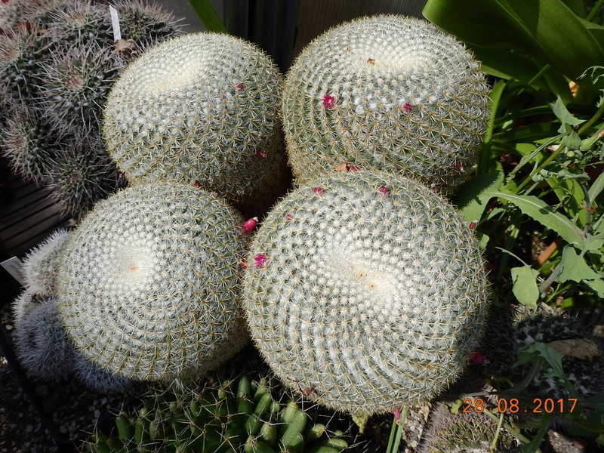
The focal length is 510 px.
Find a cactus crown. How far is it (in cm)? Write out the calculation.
Pixel: (364, 291)
Edges: (264, 223), (466, 359)
Apparent size = sqrt((466 - 264)^2 + (359 - 223)^2) = 244 px
True size: about 11.1 cm
Distance from the camera = focal length * true size / apparent size = 510 * 11.1 / 244 = 23.2 cm
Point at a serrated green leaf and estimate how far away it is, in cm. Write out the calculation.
Pixel: (544, 215)
Edges: (488, 192), (583, 238)
Apparent size = sqrt((583 - 488)^2 + (238 - 192)^2) = 106 px
True size: about 6.1 cm
Distance from the camera = focal length * true size / apparent size = 510 * 6.1 / 106 = 29.3 cm
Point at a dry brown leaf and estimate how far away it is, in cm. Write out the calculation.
Pixel: (576, 348)
Edges: (547, 343), (599, 352)
Apparent size = sqrt((599 - 547)^2 + (352 - 343)^2) = 53 px
True size: about 3.1 cm
Distance from the camera = focal length * true size / apparent size = 510 * 3.1 / 53 = 29.8 cm
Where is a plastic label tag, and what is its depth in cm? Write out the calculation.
Pixel: (115, 23)
Edges: (112, 6), (118, 40)
Apparent size = sqrt((118 - 112)^2 + (40 - 6)^2) = 35 px
True size: about 2.5 cm
Distance from the camera = focal length * true size / apparent size = 510 * 2.5 / 35 = 36.4 cm
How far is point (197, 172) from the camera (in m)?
0.305
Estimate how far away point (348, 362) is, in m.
0.229
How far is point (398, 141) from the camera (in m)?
0.281
